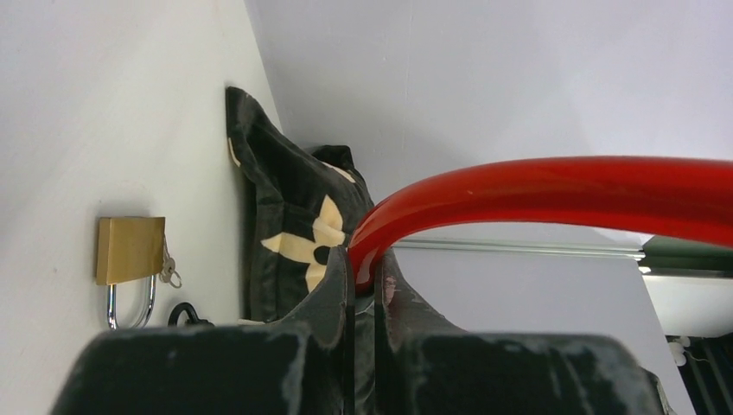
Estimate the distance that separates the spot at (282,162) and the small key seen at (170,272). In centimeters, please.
Approximately 22.7 cm.

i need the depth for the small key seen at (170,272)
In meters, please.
Approximately 0.364 m.

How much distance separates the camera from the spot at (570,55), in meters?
I'd estimate 0.591 m.

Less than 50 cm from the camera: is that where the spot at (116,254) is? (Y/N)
Y

